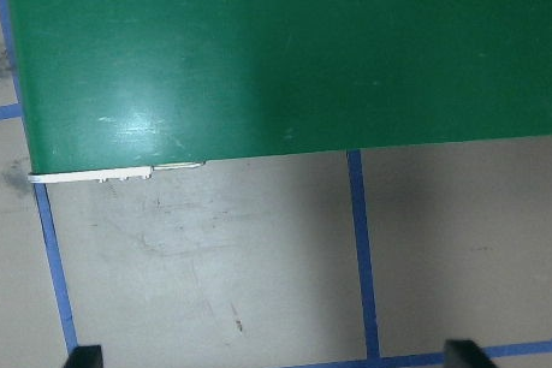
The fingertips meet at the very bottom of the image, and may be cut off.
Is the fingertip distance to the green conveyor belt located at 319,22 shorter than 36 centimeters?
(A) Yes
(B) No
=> A
